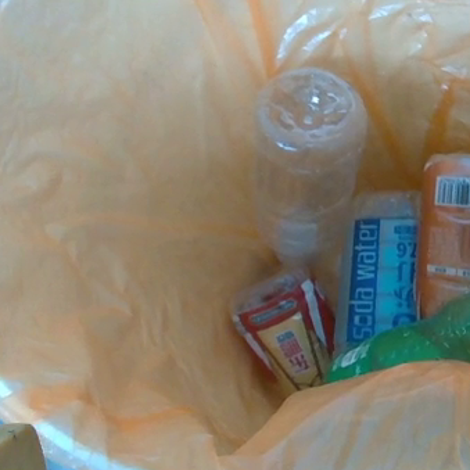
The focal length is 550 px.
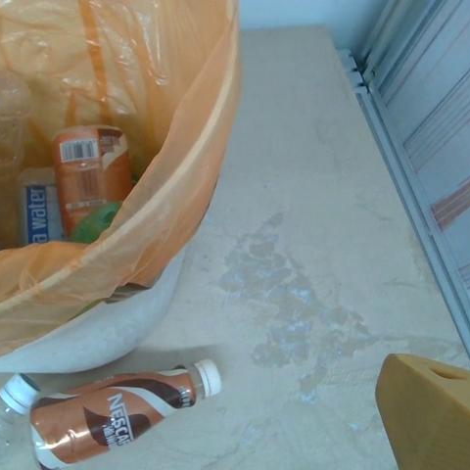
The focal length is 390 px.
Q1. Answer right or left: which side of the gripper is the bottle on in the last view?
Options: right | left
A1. left

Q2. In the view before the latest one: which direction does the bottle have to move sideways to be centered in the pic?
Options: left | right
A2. left

